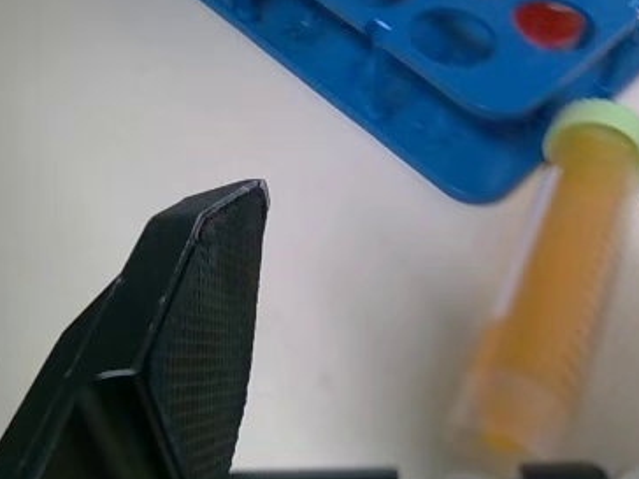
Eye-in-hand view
**Question:** please estimate depth for the yellow tube located at <560, 295>
**Answer:** About 184 mm.

**Question:** Guess how far point <569, 411> is from the lens.
**Answer:** About 180 mm.

**Question:** When you look at this picture and think about how far things are from the camera, which would you say is nearer, point <476, 365> or point <218, 106>?
**Answer:** Point <476, 365>.

